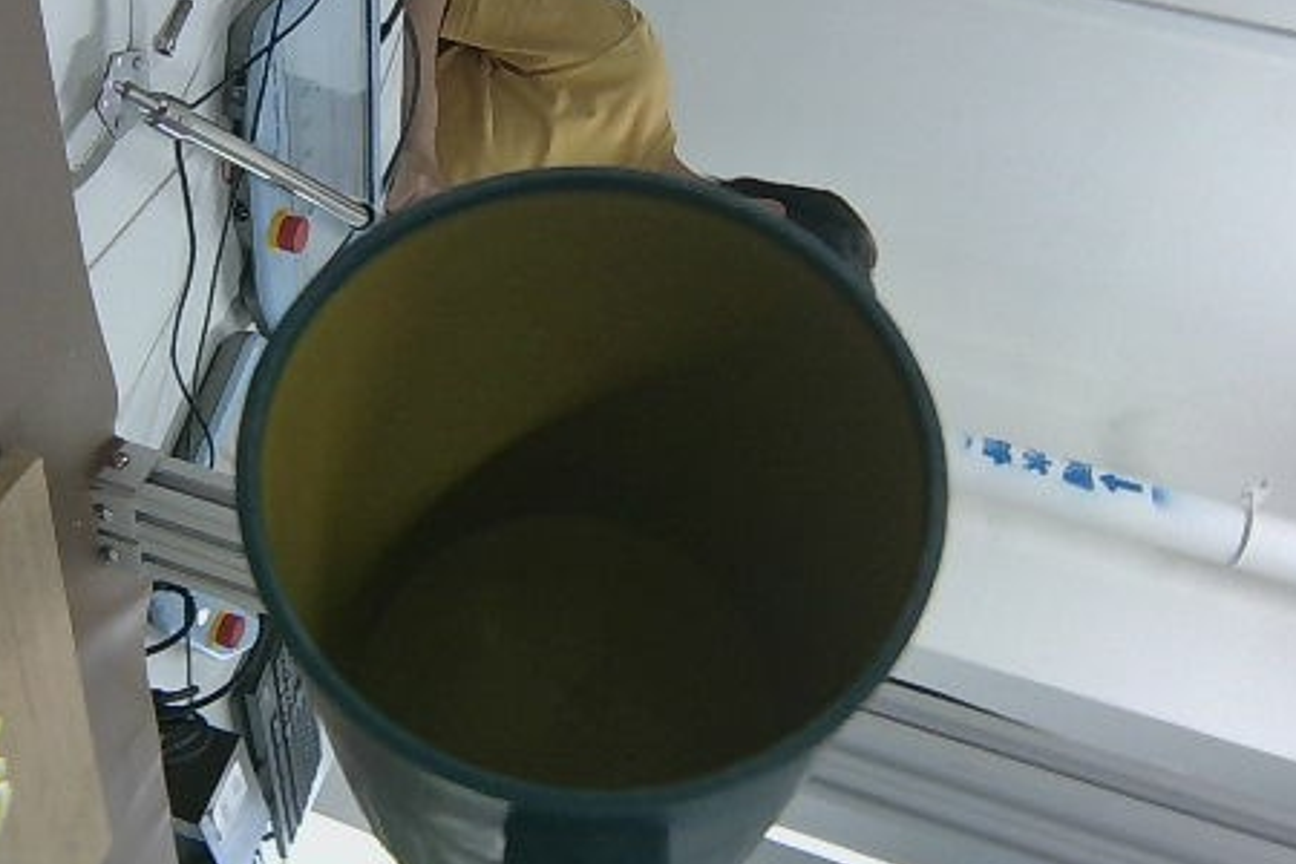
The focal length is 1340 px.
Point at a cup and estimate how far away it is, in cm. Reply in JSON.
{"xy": [591, 491], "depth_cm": 20.7}
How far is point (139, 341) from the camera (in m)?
0.897
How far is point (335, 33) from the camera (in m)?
1.017
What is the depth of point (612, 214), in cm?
16.5
